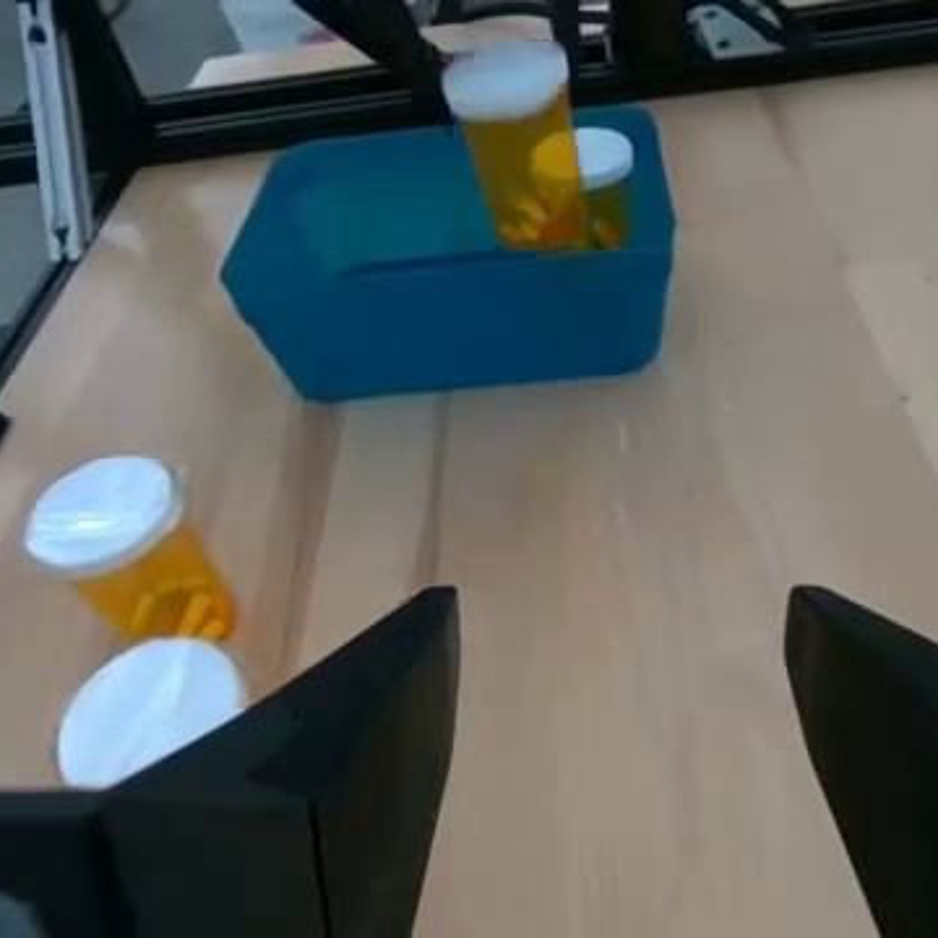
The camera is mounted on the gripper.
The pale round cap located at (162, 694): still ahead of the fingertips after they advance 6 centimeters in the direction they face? yes
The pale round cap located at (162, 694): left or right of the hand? Left, judging by the image.
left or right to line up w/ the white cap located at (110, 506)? My answer: left.
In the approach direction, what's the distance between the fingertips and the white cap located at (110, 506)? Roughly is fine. 14 centimeters in the pointing direction.
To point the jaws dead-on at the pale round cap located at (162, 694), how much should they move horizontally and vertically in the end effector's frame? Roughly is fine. You'd move 10 centimeters to the left and 7 centimeters down.
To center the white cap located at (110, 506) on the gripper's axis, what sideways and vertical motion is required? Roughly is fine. In the end effector's frame, pointing the fingers straight at the white cap located at (110, 506) calls for a shift of 14 centimeters to the left and 4 centimeters down.
